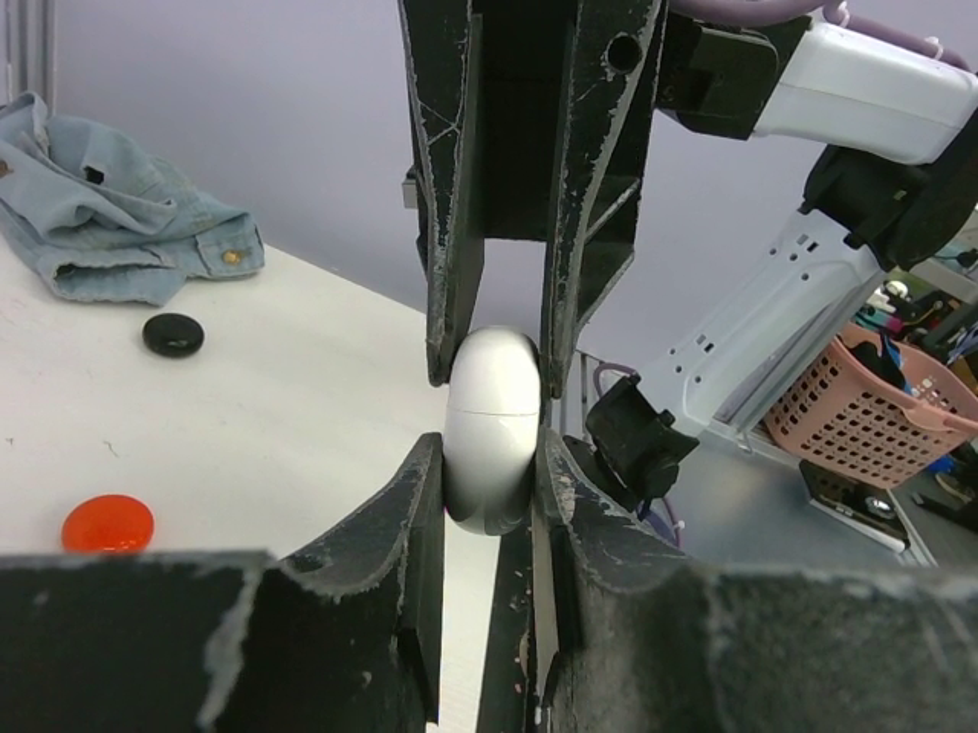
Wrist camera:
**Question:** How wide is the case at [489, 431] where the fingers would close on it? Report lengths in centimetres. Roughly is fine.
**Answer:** Approx. 2cm

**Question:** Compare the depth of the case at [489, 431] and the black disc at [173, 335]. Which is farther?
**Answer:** The black disc

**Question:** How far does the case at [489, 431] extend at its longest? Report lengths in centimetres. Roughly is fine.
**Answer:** Approx. 5cm

